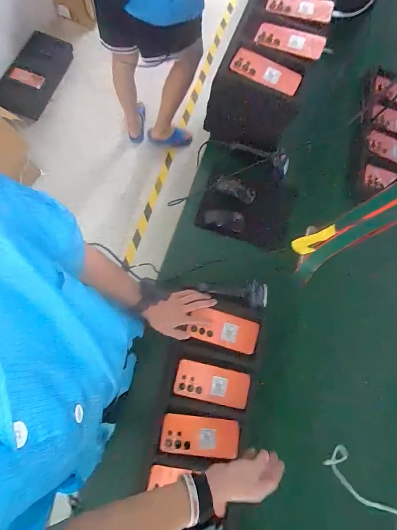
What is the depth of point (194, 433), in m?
0.622
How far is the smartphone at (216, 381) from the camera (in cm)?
65.5
